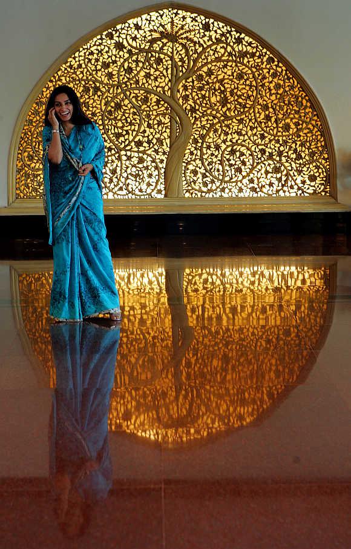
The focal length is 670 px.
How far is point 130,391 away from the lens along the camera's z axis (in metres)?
2.64

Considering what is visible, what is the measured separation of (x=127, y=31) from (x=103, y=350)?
16.6 ft

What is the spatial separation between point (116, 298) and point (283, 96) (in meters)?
4.41

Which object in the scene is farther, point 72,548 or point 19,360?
point 19,360

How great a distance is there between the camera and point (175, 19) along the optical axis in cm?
729

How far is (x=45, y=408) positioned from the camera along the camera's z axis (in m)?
2.47

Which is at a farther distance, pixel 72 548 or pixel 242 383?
pixel 242 383

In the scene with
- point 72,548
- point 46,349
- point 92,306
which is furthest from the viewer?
point 92,306

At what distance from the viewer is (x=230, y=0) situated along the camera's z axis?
7.20 meters

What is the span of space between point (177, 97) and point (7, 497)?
6.11 m

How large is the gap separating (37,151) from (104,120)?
2.66ft

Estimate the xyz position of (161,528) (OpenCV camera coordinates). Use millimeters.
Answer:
(-34, 637, 1692)

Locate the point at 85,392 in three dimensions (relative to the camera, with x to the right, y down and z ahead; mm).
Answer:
(-352, 460, 2623)

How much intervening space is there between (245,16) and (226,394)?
5.67 m

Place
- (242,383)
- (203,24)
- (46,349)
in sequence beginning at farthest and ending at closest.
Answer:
(203,24), (46,349), (242,383)

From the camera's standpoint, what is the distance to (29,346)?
328cm

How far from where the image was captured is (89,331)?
140 inches

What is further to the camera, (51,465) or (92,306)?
(92,306)

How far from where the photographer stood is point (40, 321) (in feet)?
12.4

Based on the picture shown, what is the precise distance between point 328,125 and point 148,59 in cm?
210

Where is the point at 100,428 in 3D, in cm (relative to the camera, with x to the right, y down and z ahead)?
(-26, 52, 229)

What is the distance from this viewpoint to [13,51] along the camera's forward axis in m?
7.23

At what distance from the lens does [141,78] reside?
24.1 ft
